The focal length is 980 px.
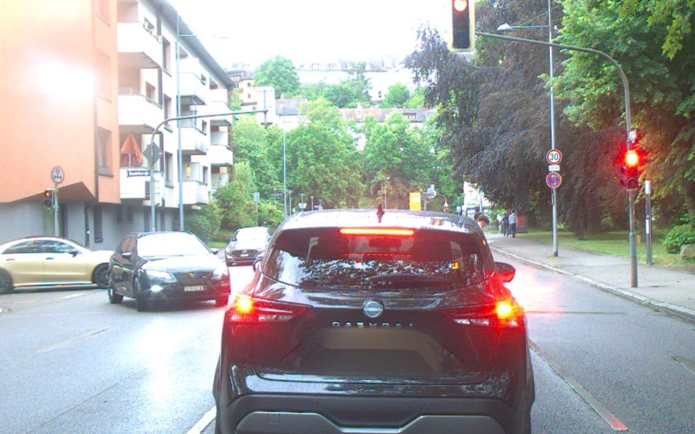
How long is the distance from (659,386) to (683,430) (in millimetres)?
2118

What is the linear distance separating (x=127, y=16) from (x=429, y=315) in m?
41.2

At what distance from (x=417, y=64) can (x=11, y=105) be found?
33.7 m

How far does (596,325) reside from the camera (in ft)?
50.4

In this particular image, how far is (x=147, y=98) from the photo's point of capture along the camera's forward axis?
45.2m

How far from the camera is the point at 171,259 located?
747 inches

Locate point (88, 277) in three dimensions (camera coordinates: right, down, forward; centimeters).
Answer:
(-691, 154, 2682)

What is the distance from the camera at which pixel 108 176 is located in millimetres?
37645

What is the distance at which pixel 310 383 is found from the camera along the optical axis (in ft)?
16.7

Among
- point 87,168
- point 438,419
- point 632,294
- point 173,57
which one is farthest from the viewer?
point 173,57

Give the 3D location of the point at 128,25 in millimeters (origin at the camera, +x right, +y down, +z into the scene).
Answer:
(-8671, -7263, 39837)

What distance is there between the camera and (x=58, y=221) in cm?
3572

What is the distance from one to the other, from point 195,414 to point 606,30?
27434 millimetres

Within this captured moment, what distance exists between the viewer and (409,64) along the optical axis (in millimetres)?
64034

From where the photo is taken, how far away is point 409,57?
211 feet

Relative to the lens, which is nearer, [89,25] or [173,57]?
[89,25]

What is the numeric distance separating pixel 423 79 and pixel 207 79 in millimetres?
14122

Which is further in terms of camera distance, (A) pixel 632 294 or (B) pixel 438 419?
(A) pixel 632 294

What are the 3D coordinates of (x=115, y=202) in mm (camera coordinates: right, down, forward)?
(-8919, -531, 38712)

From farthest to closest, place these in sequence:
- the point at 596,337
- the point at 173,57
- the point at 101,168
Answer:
the point at 173,57
the point at 101,168
the point at 596,337

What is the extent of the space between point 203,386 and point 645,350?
18.9 ft

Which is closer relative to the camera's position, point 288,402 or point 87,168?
point 288,402

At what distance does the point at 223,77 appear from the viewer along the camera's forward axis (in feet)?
236
